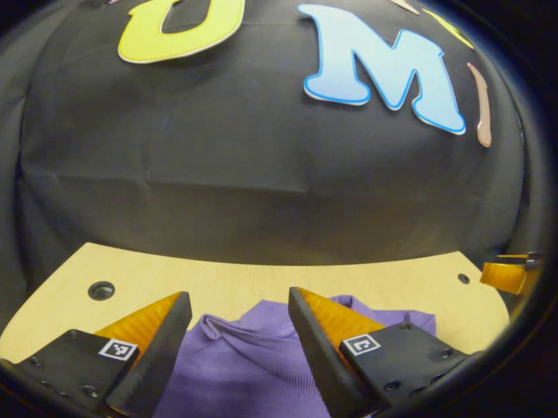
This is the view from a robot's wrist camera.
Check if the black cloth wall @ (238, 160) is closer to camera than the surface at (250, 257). Yep.
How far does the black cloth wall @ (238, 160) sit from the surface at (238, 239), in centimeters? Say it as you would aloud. Eighteen centimetres.
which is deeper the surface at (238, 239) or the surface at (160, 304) The surface at (238, 239).
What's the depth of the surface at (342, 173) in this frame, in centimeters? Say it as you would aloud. Thirty-seven centimetres.
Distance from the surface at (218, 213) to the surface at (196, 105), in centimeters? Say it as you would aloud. Twenty-four centimetres.
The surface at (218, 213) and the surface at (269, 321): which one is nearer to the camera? The surface at (269, 321).
